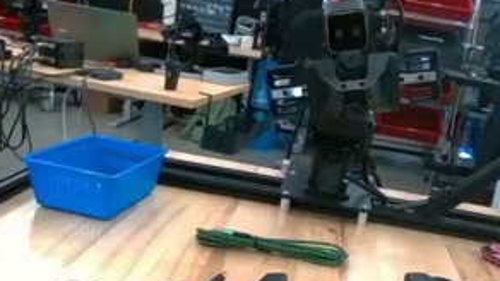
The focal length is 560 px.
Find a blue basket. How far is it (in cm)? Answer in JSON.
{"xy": [76, 185], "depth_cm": 60.2}
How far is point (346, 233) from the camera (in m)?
0.705
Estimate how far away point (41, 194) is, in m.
0.614
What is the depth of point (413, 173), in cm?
377.9
